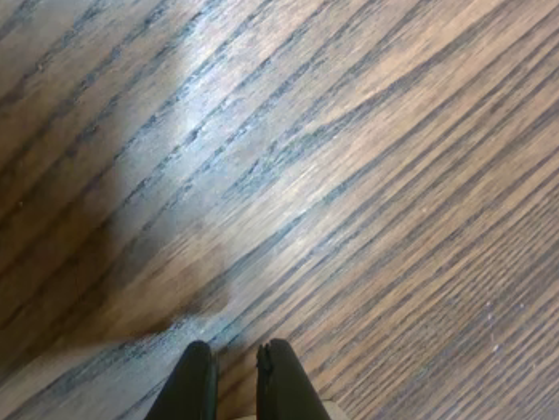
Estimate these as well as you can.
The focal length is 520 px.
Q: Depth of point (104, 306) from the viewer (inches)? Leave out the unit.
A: 3.9
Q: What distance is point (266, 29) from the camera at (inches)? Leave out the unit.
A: 3.7
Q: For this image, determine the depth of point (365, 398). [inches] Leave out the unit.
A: 5.3
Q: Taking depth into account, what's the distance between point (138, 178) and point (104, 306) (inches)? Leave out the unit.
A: 1.0
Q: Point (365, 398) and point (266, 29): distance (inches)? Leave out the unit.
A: 3.6
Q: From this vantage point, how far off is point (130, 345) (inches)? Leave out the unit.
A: 4.1
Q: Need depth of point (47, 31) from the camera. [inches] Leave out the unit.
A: 3.1
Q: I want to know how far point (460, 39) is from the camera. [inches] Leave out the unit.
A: 4.5
